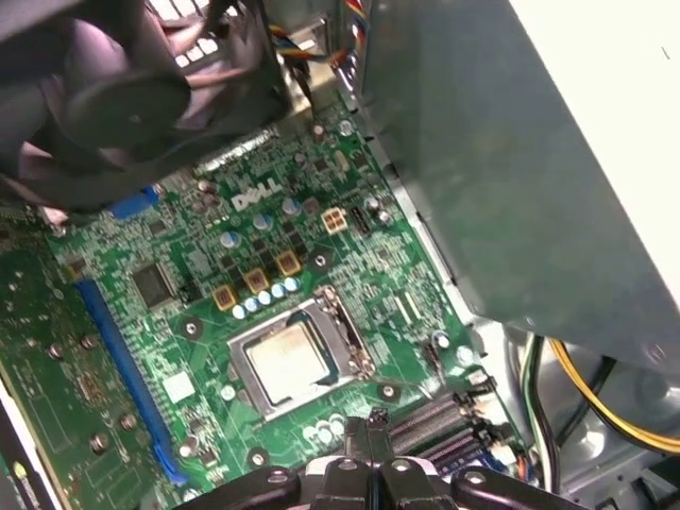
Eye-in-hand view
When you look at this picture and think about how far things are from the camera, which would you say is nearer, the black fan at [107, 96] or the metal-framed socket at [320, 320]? The black fan.
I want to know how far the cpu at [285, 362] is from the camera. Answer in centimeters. 21.0 centimeters.
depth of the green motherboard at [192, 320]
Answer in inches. 8.6 inches.
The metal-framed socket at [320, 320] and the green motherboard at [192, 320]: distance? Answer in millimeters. 66 millimeters.
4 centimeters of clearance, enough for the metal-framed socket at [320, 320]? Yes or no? No.
